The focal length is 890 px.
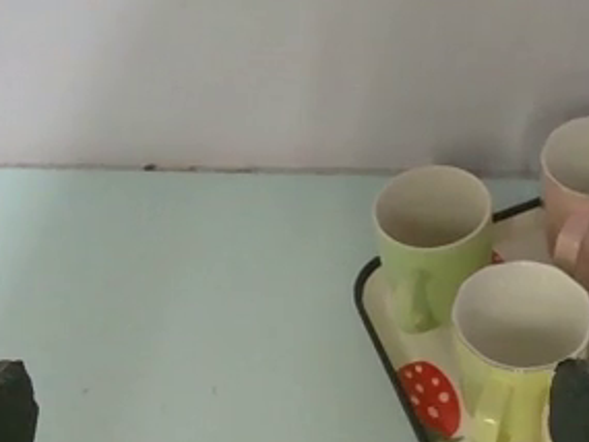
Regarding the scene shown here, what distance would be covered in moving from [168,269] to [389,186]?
22.9cm

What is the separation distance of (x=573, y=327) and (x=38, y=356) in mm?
426

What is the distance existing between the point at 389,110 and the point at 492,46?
0.11m

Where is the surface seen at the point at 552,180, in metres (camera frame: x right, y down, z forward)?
(0.174, -0.026, 0.602)

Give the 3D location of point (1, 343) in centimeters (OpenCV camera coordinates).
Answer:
(-24.7, 10.4, 74.1)

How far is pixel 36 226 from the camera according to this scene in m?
0.84

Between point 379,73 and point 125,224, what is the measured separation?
268mm

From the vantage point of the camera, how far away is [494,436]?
0.50m

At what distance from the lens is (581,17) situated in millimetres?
669

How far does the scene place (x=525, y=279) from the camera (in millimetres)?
553

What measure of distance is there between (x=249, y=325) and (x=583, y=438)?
0.58 metres

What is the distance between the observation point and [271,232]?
776mm

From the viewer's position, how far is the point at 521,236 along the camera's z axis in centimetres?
71.6

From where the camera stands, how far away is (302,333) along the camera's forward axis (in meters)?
0.69

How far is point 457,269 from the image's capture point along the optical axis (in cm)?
60.9

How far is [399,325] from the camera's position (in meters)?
0.63

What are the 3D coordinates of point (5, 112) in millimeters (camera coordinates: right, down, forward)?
(-280, -104, 864)

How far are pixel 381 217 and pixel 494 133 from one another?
0.19m
